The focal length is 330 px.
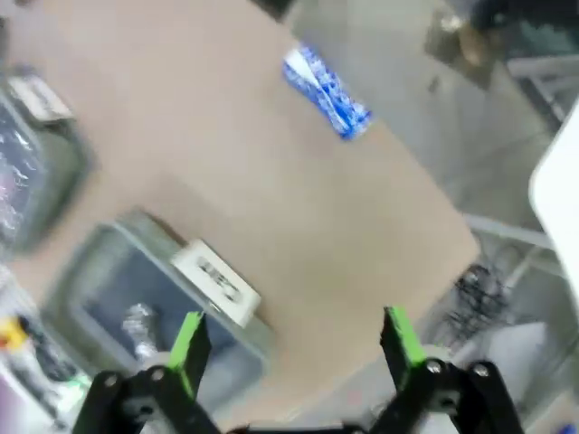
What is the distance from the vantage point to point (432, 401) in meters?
0.086

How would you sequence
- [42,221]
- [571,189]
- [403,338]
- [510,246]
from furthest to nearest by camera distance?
[510,246] > [571,189] > [42,221] > [403,338]

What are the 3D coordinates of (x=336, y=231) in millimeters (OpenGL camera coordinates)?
(61, -8, -431)

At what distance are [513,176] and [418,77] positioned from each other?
65.6 cm

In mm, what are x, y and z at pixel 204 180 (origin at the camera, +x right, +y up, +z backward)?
(-113, 59, -420)

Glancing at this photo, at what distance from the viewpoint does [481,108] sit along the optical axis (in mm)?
1251

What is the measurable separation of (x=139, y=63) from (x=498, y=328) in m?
1.830

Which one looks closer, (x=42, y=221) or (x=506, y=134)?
(x=42, y=221)

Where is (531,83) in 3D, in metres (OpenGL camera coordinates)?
(1.242, 0.726, -1.235)

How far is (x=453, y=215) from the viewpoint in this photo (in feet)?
1.418

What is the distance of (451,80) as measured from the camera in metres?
1.234

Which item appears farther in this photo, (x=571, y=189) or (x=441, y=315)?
(x=441, y=315)

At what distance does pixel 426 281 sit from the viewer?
1.457 feet

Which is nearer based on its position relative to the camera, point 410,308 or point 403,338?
point 403,338

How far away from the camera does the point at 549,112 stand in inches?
49.44

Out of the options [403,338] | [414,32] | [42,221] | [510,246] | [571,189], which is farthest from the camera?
[510,246]

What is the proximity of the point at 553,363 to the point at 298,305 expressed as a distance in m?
2.143

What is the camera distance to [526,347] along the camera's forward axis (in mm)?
1396

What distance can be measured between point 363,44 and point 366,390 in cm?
158.3

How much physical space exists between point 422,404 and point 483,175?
1.493m

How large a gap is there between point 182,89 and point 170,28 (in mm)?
106

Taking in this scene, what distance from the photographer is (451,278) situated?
44.8 cm

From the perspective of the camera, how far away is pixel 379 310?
1.469 ft
